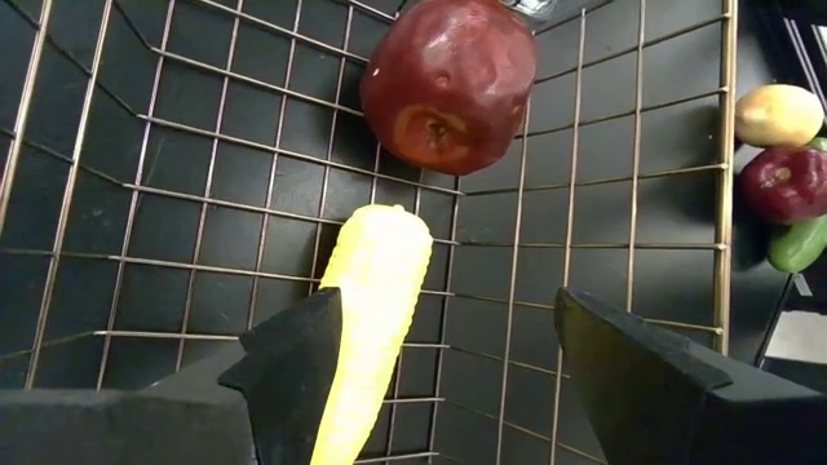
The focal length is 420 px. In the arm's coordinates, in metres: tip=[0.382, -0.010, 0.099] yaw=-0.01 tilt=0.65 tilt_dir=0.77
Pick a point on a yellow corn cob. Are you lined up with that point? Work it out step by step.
Yellow corn cob: at (375, 279)
Spot straight below the gripper: (376, 299)
Gap right in the image ≈ 0.000 m
Gap up in the image ≈ 0.007 m
Image right, in the arm's axes = (cos(yaw), sin(yaw)) = (cos(-0.01), sin(-0.01)) = (1.000, -0.010)
Image up, in the arm's axes = (-sin(yaw), cos(yaw)) = (0.010, 1.000)
Move = gap right · image right + gap up · image up = 0.000 · (1.000, -0.010) + 0.007 · (0.010, 1.000) = (0.000, 0.007) m
Target = tip + move = (0.382, -0.010) + (0.000, 0.007) = (0.382, -0.003) m
Distance to move = √(0.000² + 0.007²) = 0.007 m
Lined up (within 0.02 m)? 0.007 < 0.02, so yes
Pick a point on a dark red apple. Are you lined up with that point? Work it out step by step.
Dark red apple: at (450, 79)
Spot straight below the gripper: (376, 299)
Gap right in the image ≈ 0.020 m
Gap up in the image ≈ 0.080 m
Image right, in the arm's axes = (cos(yaw), sin(yaw)) = (cos(-0.01), sin(-0.01)) = (1.000, -0.010)
Image up, in the arm's axes = (-sin(yaw), cos(yaw)) = (0.010, 1.000)
Move = gap right · image right + gap up · image up = 0.020 · (1.000, -0.010) + 0.080 · (0.010, 1.000) = (0.021, 0.080) m
Target = tip + move = (0.382, -0.010) + (0.021, 0.080) = (0.403, 0.070) m
Distance to move = √(0.021² + 0.080²) = 0.083 m
Lined up (within 0.02 m)? 0.083 ≥ 0.02, so no
